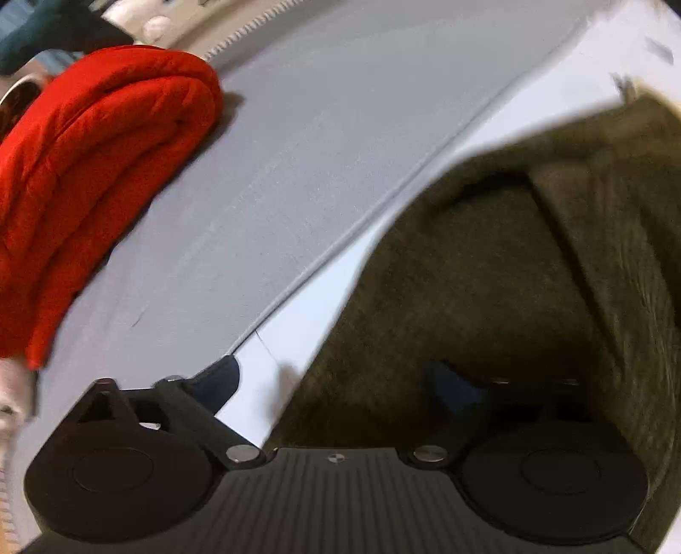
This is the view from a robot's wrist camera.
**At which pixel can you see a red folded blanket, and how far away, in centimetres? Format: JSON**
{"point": [97, 162], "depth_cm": 28.7}

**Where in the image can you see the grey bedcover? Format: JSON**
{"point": [320, 150]}

